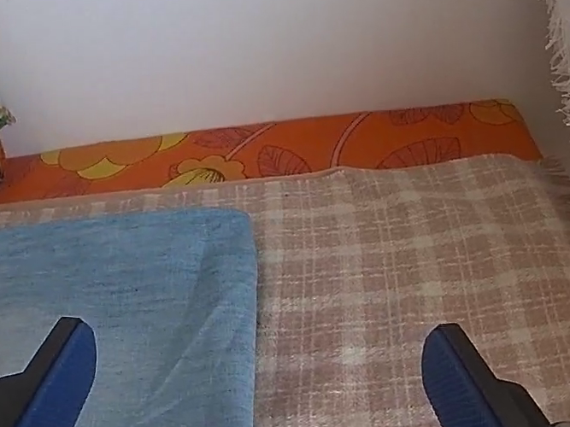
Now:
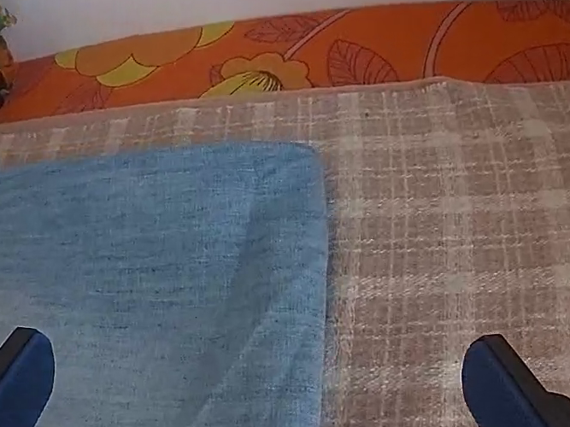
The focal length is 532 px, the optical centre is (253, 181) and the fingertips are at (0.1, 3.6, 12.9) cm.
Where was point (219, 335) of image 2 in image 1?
[184, 325]
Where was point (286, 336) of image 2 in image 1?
[230, 319]
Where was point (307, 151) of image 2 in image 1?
[242, 213]
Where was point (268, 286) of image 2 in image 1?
[217, 293]
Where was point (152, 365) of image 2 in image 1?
[137, 348]
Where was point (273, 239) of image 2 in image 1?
[219, 266]
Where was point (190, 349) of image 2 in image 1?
[164, 336]
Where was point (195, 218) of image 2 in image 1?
[165, 255]
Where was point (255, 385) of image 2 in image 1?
[210, 347]
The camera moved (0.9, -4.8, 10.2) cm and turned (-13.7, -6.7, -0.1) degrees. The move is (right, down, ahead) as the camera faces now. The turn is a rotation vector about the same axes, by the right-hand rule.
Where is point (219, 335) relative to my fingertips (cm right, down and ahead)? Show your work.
In image 1: (184, 325)
Lens distortion: small
With the camera's turn undone = (184, 325) rotated by (13.7, 6.7, 0.1) degrees = (248, 194)
Parallax in y = 194 - 335 = -141 px
Pixels from centre = 194 - 181 = 13 px
Depth = (focal length * move down - pixels from centre * move ahead) / parallax = (532 * (-4.8) - 13 * 10.2) / (-141) = (-2553.6 - 132.6) / (-141) = -2686.2 / (-141) = 19.1 cm
Right of the camera: about -1.3 cm
Down from the camera: about 5.7 cm
Offset = (right, down, depth) - fingertips = (-1.3, 5.7, 19.1) - (0.1, 3.6, 12.9) = (-1.4, 2.1, 6.2) cm
Would the fingertips close on that exact spot? no
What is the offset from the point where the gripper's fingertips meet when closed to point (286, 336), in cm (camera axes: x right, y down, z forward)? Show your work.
In image 1: (230, 319)
Lens distortion: small
With the camera's turn undone = (230, 319) rotated by (13.7, 6.7, 0.1) degrees = (292, 189)
Parallax in y = 189 - 336 = -147 px
Pixels from centre = 189 - 181 = 8 px
Depth = (focal length * move down - pixels from centre * move ahead) / parallax = (532 * (-4.8) - 8 * 10.2) / (-147) = (-2553.6 - 81.6) / (-147) = -2635.2 / (-147) = 17.9 cm
Right of the camera: about 1.2 cm
Down from the camera: about 5.4 cm
Offset = (right, down, depth) - fingertips = (1.2, 5.4, 17.9) - (0.1, 3.6, 12.9) = (1.1, 1.8, 5.0) cm
Would the fingertips close on that exact spot? no
